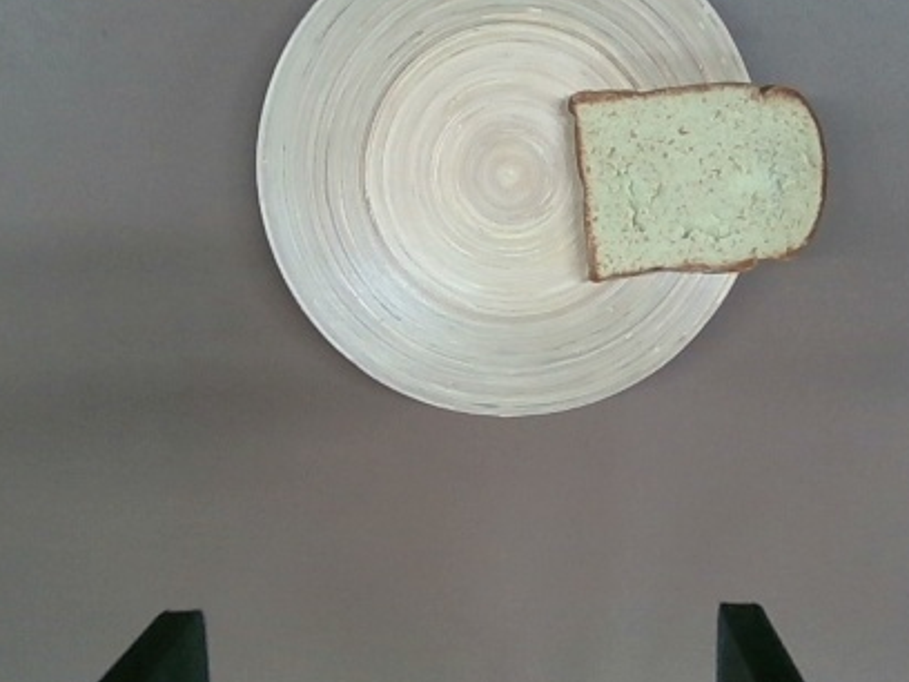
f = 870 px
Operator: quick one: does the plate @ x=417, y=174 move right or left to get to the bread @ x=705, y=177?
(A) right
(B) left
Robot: (A) right
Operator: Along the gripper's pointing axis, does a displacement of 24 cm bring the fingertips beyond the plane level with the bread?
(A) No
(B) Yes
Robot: (A) No
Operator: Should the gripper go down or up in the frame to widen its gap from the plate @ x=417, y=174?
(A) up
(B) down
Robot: (B) down
